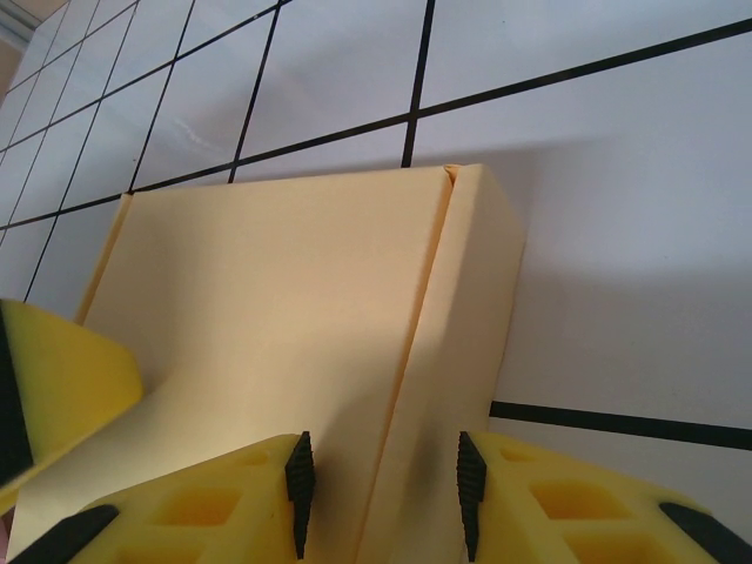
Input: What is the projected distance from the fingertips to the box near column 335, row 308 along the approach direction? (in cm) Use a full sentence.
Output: Counting only the direction the gripper points, the box near column 335, row 308 is ahead of the jaw tips by 2.5 centimetres.
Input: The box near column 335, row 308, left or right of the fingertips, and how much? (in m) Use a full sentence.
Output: The side-to-side move that centers the gripper on the box near column 335, row 308 is 0.011 metres to the left.
